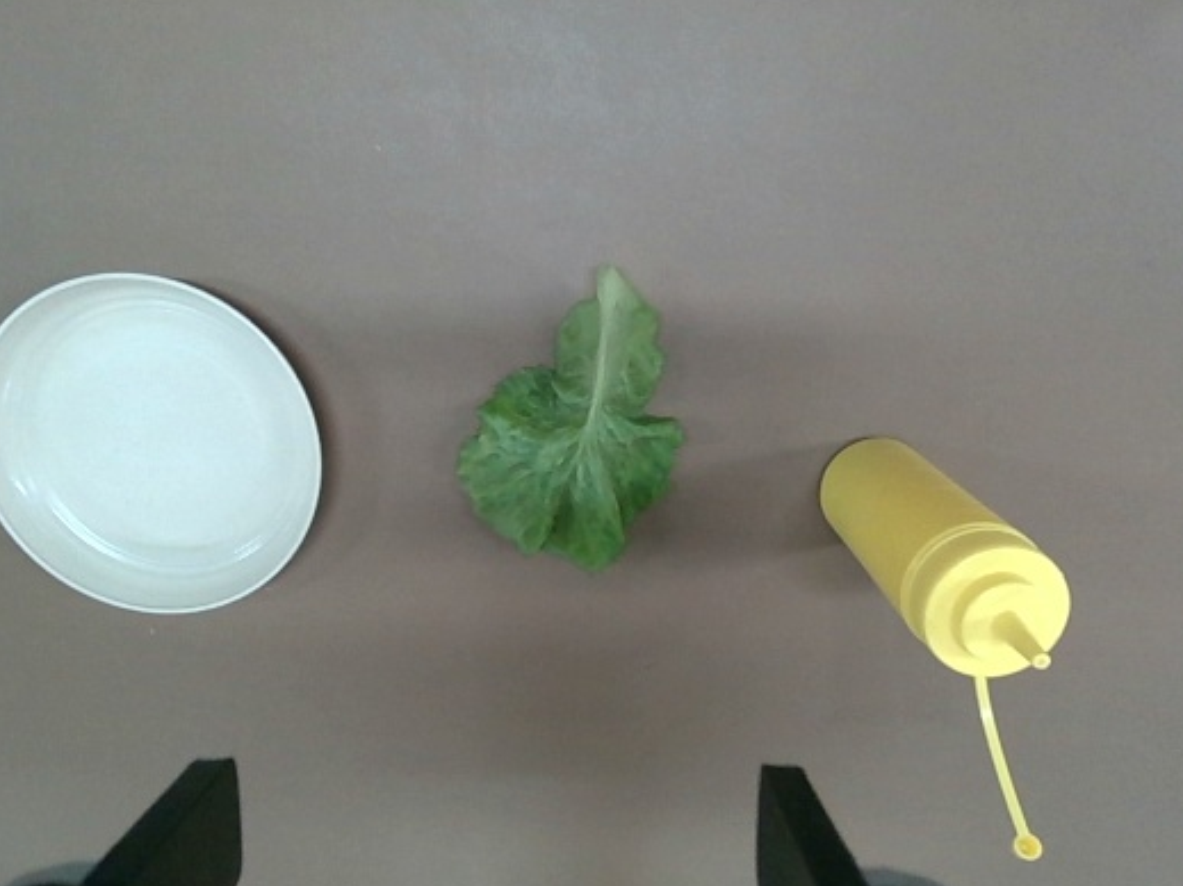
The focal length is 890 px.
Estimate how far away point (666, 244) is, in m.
0.48
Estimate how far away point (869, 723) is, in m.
0.57
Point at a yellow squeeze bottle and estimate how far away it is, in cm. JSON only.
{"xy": [942, 554], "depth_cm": 36.8}
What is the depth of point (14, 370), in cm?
48.9
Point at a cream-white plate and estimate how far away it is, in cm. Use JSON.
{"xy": [147, 438], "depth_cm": 51.1}
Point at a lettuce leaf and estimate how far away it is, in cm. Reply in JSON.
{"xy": [575, 433], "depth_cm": 49.5}
